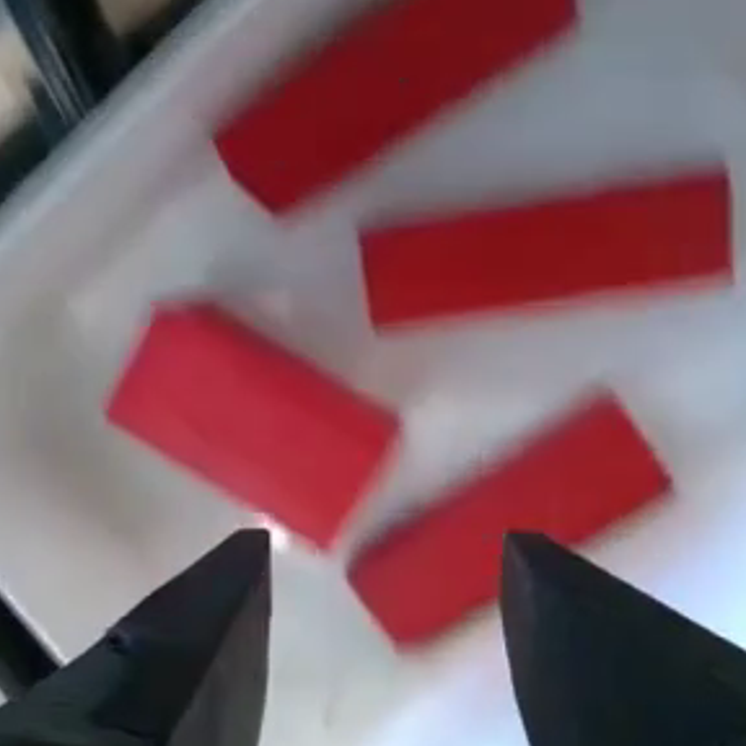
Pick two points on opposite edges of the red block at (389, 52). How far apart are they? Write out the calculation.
True size ≈ 2.5 cm
Opposite edges: (365, 15), (431, 115)
Size in pixels = √((431 - 365)² + (115 - 15)²) = 120 px
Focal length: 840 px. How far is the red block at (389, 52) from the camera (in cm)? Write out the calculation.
Depth = focal length × true size / size in pixels = 840 × 2.5 / 120 = 17.5 cm
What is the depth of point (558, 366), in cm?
19.6
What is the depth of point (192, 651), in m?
0.071
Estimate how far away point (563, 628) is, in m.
0.086
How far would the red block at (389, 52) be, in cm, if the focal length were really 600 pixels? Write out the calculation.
Depth = focal length × true size / size in pixels = 600 × 2.5 / 120 = 12.5 cm
